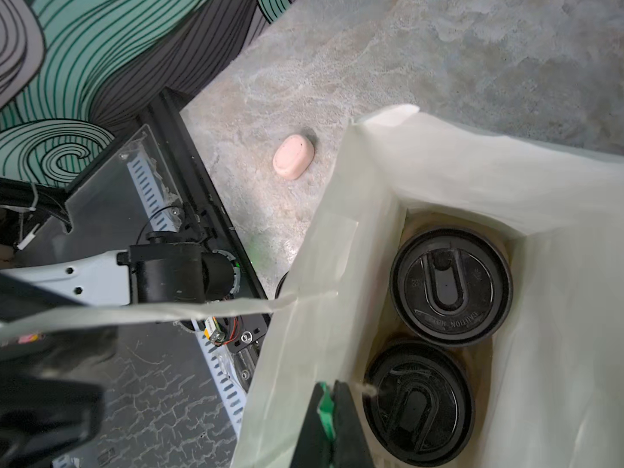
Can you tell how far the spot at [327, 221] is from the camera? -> 11.7cm.
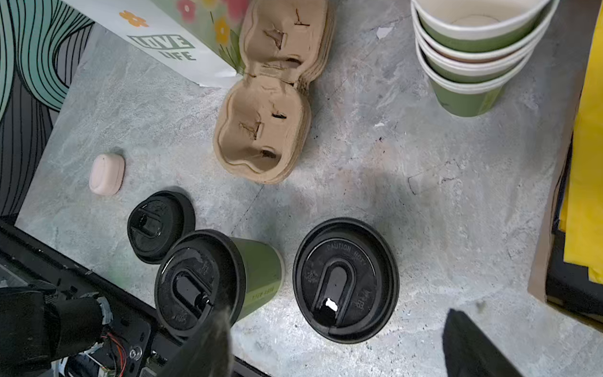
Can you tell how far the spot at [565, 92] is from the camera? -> 28.5cm.
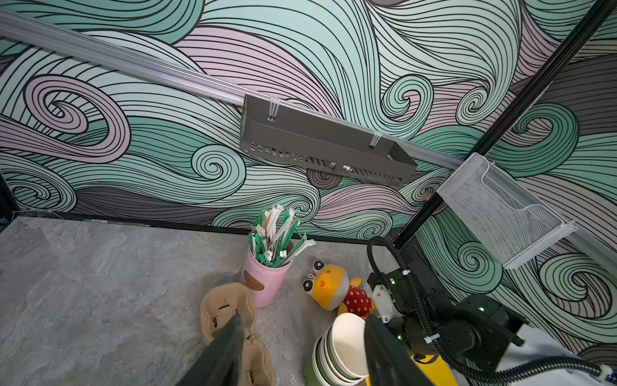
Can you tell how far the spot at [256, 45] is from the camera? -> 42.9cm.
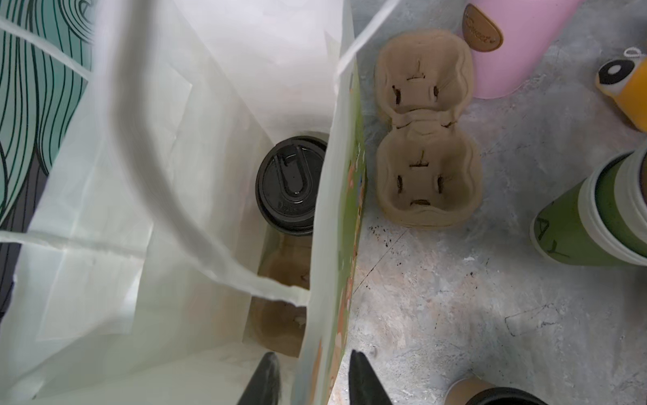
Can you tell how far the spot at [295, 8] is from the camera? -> 14.4cm.
